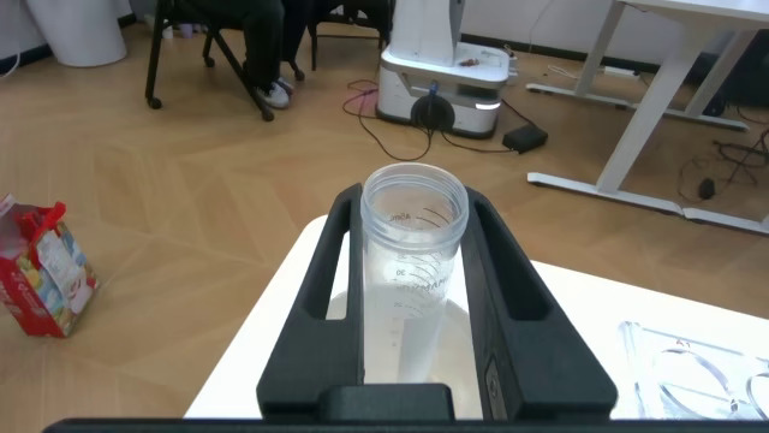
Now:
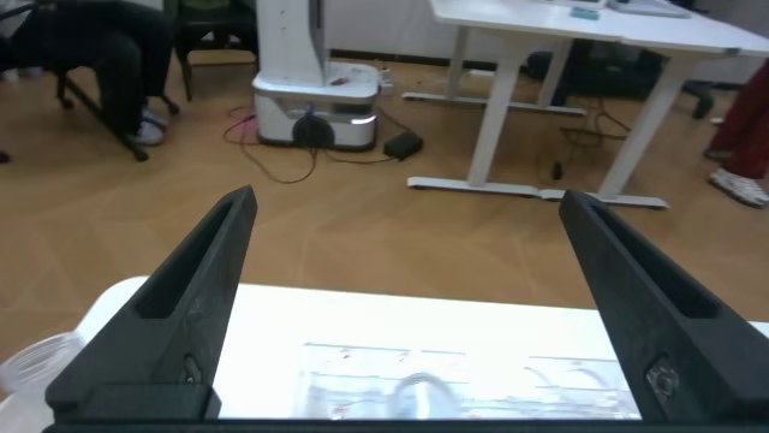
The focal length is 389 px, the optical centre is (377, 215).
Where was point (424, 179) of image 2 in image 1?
[546, 177]
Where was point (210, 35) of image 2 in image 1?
[340, 9]
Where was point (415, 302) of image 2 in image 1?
[669, 300]
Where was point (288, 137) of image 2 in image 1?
[407, 115]
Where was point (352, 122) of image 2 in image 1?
[476, 106]
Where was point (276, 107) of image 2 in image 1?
[401, 82]
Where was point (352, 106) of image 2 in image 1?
[479, 89]
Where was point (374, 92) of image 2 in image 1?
[504, 77]
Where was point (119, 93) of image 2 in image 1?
[260, 53]
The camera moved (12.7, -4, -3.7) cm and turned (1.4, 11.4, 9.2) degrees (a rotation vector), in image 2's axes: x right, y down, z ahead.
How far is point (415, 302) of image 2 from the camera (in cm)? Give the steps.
Same point in image 1: (669, 300)
Lens distortion: small
With the camera's turn undone = (669, 300) rotated by (-1.4, -11.4, -9.2) degrees = (573, 263)
Shift in x = 573 - 415 = 158 px
Pixels from centre = 573 - 377 = 196 px
Depth = (focal length × move right - pixels from centre × move ahead) / shift = (389 × 12.7 - 196 × (-3.7)) / 158 = (4940.3 - (-725.2)) / 158 = 5665.5 / 158 = 35.9 cm
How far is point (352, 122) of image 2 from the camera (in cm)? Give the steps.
Same point in image 1: (476, 106)
Lens distortion: small
With the camera's turn undone = (476, 106) rotated by (-1.4, -11.4, -9.2) degrees = (379, 111)
Shift in x = 379 - 352 = 27 px
Pixels from centre = 379 - 377 = 2 px
Depth = (focal length × move right - pixels from centre × move ahead) / shift = (389 × 12.7 - 2 × (-3.7)) / 27 = (4940.3 - (-7.4)) / 27 = 4947.7 / 27 = 183.2 cm
